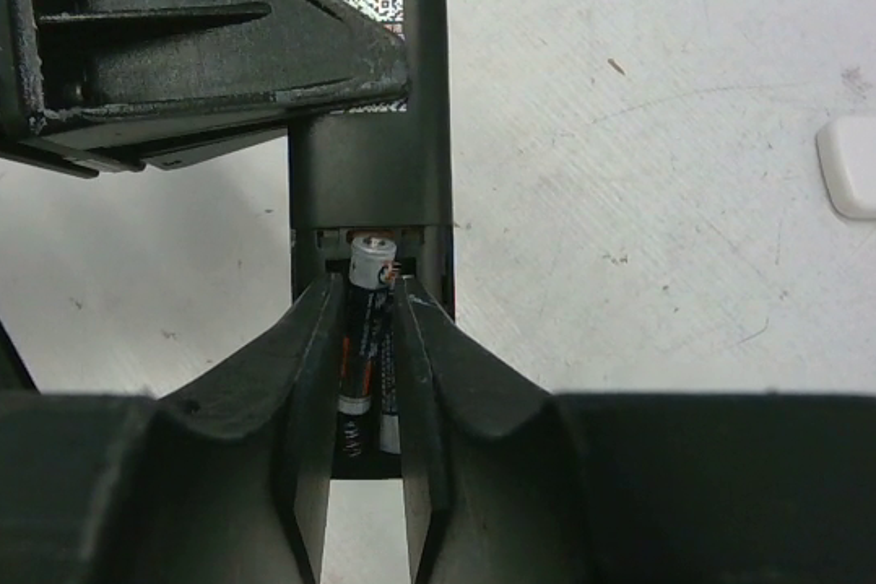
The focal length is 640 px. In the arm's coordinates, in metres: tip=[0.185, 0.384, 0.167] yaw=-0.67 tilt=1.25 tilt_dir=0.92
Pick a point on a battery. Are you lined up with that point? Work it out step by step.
Battery: pixel (372, 254)
Going straight down, the gripper lands at: (366, 293)
Gap right in the image ~ 0.002 m
Gap up in the image ~ 0.008 m
Image right, in the arm's axes = (cos(yaw), sin(yaw)) = (cos(-0.67), sin(-0.67)) = (0.784, -0.621)
Image up, in the arm's axes = (-sin(yaw), cos(yaw)) = (0.621, 0.784)
Move = gap right * image right + gap up * image up = 0.002 * (0.784, -0.621) + 0.008 * (0.621, 0.784) = (0.007, 0.005) m
Target = tip + move = (0.185, 0.384) + (0.007, 0.005) = (0.192, 0.389) m
Distance to move = sqrt(0.007**2 + 0.005**2) = 0.009 m
Lined up (within 0.02 m)? 0.009 < 0.02, so yes
